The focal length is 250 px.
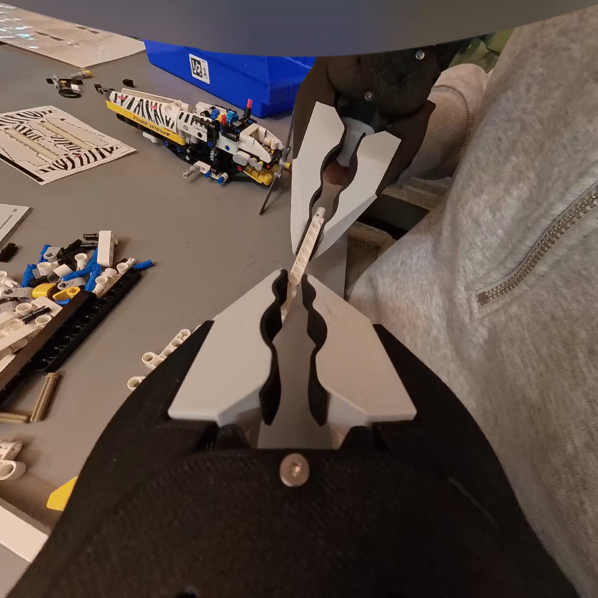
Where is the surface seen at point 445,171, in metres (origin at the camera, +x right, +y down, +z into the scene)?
(0.172, -0.149, 0.294)

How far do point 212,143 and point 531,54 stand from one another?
25.5 centimetres

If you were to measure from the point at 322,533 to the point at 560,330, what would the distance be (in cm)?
12.5

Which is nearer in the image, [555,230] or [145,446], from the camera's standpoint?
[145,446]

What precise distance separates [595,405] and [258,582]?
121 millimetres

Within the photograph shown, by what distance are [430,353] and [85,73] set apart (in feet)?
1.97

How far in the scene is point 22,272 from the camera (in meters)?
0.18

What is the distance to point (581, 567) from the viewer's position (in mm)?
85

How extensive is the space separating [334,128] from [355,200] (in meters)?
0.05

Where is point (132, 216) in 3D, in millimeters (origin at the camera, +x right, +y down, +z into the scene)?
(-157, -78, 237)

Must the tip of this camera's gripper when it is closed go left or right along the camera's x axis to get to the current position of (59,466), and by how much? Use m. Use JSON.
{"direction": "left", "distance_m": 0.121}

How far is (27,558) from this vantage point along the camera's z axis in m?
0.10

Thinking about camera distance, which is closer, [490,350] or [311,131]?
[490,350]

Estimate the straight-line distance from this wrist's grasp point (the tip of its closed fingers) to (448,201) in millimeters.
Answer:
134

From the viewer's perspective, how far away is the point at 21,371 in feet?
0.45

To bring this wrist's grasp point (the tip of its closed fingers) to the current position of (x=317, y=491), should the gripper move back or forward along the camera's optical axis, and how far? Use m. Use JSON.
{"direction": "back", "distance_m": 0.105}

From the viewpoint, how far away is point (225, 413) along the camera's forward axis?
6.4 centimetres

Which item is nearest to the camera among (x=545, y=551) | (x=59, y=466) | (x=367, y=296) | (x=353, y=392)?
(x=545, y=551)

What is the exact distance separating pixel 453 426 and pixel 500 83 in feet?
0.76

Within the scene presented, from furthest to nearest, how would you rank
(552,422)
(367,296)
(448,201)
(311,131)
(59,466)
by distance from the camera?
(367,296), (448,201), (311,131), (59,466), (552,422)

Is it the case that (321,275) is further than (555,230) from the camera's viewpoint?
Yes

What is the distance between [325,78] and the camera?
16.9 centimetres

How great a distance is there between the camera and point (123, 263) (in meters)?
0.20

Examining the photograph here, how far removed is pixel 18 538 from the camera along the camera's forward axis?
101mm

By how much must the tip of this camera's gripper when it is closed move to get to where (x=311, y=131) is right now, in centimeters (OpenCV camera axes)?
(0.9, -9.9, 1.8)

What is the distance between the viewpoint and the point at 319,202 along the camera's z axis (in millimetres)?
321

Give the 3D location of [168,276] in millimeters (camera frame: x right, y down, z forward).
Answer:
(-108, -18, 207)
